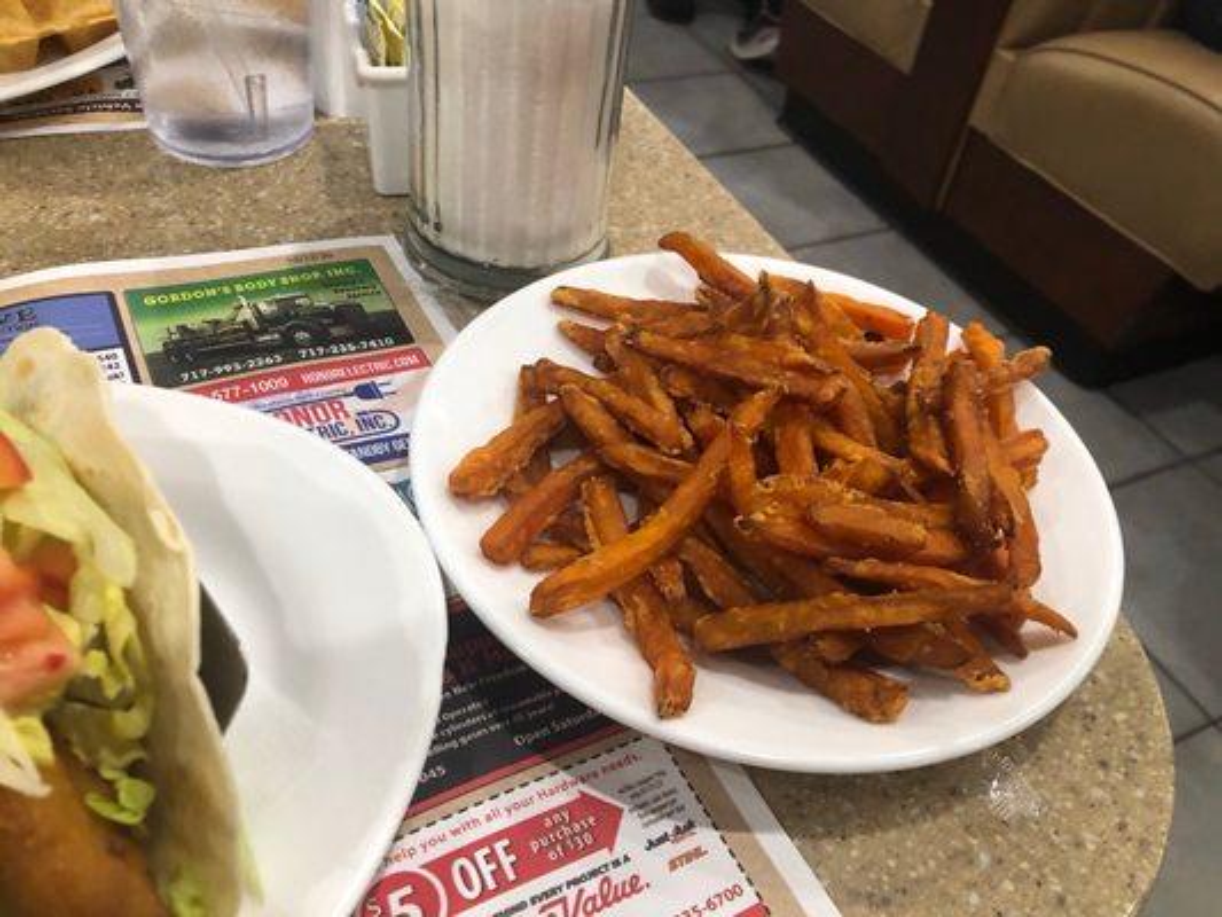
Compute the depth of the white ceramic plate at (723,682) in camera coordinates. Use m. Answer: about 0.519 m
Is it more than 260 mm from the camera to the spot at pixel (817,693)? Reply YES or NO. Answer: YES
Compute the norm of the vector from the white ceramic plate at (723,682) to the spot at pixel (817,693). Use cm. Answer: about 2.9 cm
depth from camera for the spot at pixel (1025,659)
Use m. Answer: about 0.535 m
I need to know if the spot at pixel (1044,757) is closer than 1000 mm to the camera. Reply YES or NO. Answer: YES
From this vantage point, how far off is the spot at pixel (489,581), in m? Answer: about 0.529 m
